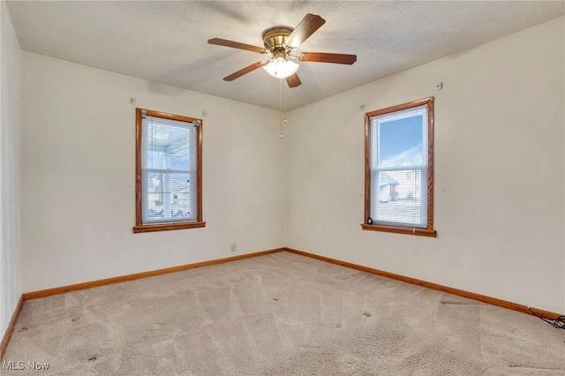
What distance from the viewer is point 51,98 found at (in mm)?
3039

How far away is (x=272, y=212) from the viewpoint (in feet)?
16.5

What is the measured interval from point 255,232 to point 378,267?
6.84ft

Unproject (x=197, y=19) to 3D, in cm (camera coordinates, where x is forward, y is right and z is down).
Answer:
(236, -73, -145)

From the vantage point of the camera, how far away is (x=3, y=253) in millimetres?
2088

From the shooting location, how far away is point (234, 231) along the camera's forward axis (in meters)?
4.53

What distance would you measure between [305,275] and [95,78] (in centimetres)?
359

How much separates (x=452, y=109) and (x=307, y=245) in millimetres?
2927

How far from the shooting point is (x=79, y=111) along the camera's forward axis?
320 cm

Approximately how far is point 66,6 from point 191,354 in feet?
9.35

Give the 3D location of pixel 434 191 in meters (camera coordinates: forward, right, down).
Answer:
(3.19, 1.77, 0.05)

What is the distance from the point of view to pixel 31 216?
2.92m

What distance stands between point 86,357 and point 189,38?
9.04 feet

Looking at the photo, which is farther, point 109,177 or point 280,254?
point 280,254

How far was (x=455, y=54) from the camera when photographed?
3.00 m

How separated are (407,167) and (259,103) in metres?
2.64

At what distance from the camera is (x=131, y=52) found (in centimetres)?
292

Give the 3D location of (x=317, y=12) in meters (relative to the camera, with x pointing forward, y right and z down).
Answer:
(2.29, 0.29, -1.46)

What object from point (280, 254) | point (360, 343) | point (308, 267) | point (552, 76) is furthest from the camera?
point (280, 254)

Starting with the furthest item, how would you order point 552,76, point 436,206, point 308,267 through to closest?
point 308,267
point 436,206
point 552,76

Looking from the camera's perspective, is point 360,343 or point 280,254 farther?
point 280,254

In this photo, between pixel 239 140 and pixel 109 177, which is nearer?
pixel 109 177

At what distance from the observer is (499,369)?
1.77 meters
